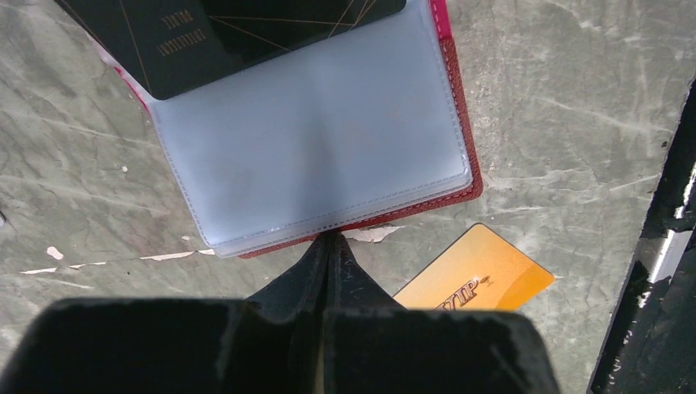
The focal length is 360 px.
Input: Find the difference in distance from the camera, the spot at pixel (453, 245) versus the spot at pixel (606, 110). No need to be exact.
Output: about 0.03 m
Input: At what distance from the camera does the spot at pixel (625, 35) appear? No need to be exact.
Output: about 0.11 m
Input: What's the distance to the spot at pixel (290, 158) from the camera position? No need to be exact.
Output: about 0.12 m
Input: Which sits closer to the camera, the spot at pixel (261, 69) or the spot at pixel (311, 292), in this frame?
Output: the spot at pixel (311, 292)
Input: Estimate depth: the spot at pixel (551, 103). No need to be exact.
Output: about 0.12 m
